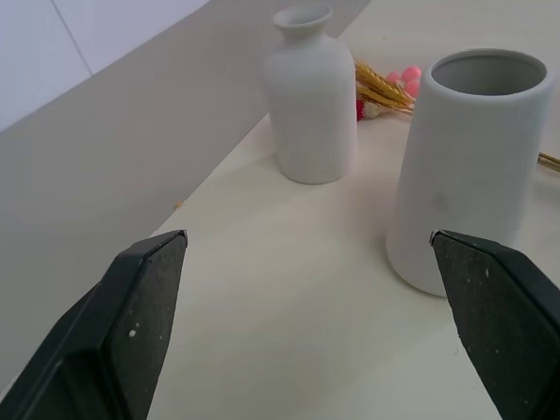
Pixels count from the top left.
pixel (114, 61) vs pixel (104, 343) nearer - Pixel (104, 343).
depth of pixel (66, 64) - 59 centimetres.
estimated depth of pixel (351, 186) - 32 centimetres.
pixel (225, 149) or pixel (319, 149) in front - Pixel (319, 149).
